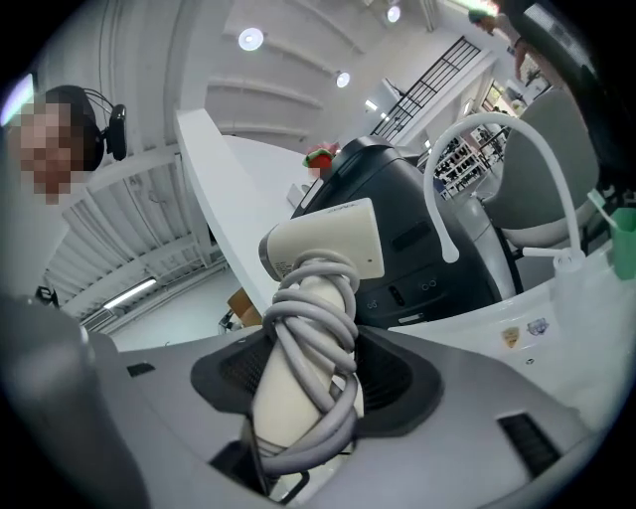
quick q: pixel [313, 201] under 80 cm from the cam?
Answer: yes
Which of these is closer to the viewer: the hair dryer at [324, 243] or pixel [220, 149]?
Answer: hair dryer at [324, 243]
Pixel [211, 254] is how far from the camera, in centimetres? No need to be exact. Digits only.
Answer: 312
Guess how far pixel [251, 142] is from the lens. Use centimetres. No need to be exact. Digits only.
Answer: 242
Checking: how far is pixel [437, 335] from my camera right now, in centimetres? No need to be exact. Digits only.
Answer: 27
